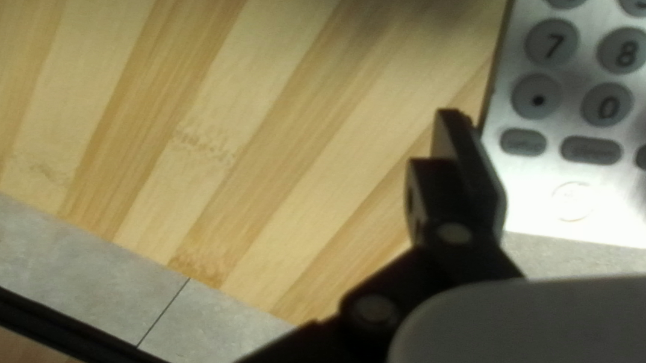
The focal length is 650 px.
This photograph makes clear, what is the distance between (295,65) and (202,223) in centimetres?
7.3

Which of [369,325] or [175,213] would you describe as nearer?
[369,325]

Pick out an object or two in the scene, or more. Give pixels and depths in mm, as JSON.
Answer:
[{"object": "silver remote control", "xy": [610, 70], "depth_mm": 133}]

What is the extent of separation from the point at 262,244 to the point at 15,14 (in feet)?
0.366

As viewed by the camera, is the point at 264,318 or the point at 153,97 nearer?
the point at 153,97

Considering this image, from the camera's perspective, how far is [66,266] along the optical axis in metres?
0.464

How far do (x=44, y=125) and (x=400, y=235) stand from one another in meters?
0.125

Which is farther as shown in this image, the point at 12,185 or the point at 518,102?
the point at 12,185

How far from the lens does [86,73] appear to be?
0.195m

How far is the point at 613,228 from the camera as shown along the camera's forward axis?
0.148 metres

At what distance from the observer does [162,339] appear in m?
0.514

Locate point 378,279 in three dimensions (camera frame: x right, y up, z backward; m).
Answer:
(0.010, -0.017, -0.116)

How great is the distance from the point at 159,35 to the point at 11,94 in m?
0.055

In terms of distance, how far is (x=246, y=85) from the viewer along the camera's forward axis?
196mm

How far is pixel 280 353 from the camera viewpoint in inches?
4.22

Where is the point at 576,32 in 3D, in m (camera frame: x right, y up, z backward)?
(0.051, 0.030, -0.130)

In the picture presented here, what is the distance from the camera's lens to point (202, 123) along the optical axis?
205 millimetres

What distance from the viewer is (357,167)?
21.3cm
